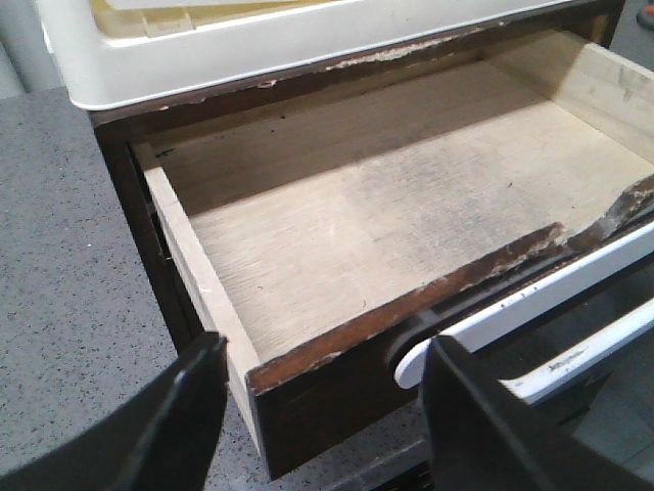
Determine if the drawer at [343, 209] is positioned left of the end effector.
no

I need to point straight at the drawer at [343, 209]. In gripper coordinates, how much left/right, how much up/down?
It's 1.3 cm right and 2.7 cm down in the gripper's frame.

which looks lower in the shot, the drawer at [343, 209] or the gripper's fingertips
The gripper's fingertips are lower in the shot.

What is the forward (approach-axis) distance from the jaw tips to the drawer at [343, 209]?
19.5 cm more.

